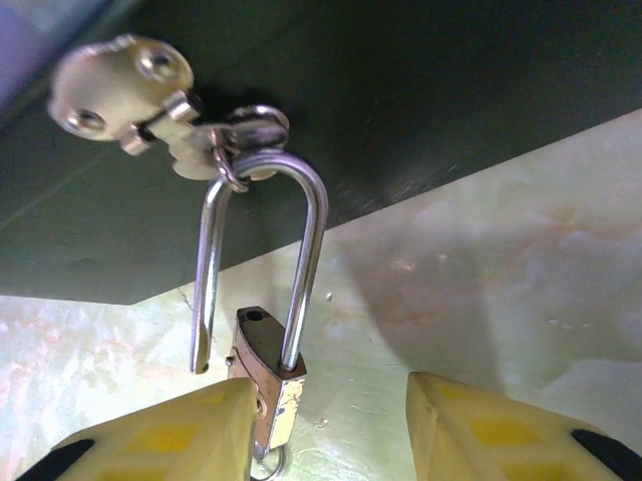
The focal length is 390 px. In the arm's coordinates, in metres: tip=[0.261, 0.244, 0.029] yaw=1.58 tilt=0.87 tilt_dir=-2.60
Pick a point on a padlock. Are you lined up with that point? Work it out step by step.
Padlock: pixel (264, 355)
Going straight down, the gripper lands at: (363, 388)
Gap right in the picture ≈ -0.017 m
Gap up in the picture ≈ 0.010 m
Picture right, in the arm's axes = (cos(yaw), sin(yaw)) = (cos(1.58), sin(1.58)) = (-0.009, 1.000)
Picture up, in the arm's axes = (-sin(yaw), cos(yaw)) = (-1.000, -0.009)
Move = gap right × picture right + gap up × picture up = -0.017 × (-0.009, 1.000) + 0.010 × (-1.000, -0.009) = (-0.010, -0.017) m
Target = tip + move = (0.261, 0.244) + (-0.010, -0.017) = (0.251, 0.227) m
Length of the move = √((-0.010)² + (-0.017)²) = 0.01972 m
Lined up (within 0.02 m)? 0.01972 < 0.02, so yes
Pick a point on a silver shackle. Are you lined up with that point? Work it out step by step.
Silver shackle: pixel (259, 160)
Going straight down, the gripper lands at: (363, 388)
Gap right in the picture ≈ 0.011 m (measured in the arm's xy plane; from this camera angle, the point appears left of the landing spot)
Gap up in the picture ≈ 0.041 m
Picture right, in the arm's axes = (cos(yaw), sin(yaw)) = (cos(1.58), sin(1.58)) = (-0.009, 1.000)
Picture up, in the arm's axes = (-sin(yaw), cos(yaw)) = (-1.000, -0.009)
Move = gap right × picture right + gap up × picture up = 0.011 × (-0.009, 1.000) + 0.041 × (-1.000, -0.009) = (-0.041, 0.011) m
Target = tip + move = (0.261, 0.244) + (-0.041, 0.011) = (0.220, 0.255) m
Length of the move = √((-0.041)² + 0.011²) = 0.042 m
Lined up (within 0.02 m)? 0.042 ≥ 0.02, so no
